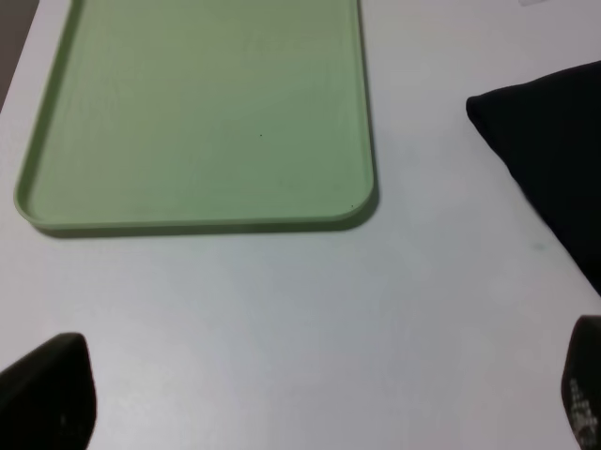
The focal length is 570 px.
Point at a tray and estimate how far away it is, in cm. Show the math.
Pixel: (198, 104)
Edges: (37, 118), (369, 118)
Span in pixels = 369 - 37 = 332 px
Real span ≈ 26.8 cm
Distance from the camera = focal length * real span / span in pixels = 570 * 26.8 / 332 = 46.0 cm
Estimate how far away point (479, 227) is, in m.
0.405
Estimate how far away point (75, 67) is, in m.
0.502
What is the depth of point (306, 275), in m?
0.391
